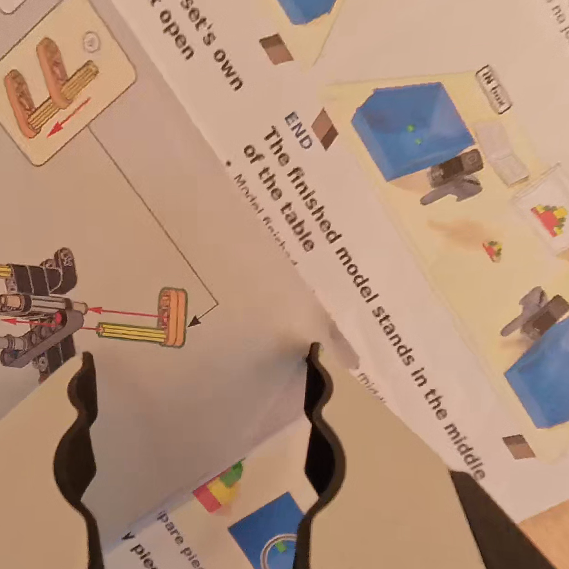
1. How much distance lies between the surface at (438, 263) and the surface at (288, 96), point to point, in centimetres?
6.3
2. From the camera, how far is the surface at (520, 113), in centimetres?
17.0
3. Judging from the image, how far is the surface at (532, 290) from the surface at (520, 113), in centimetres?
4.8
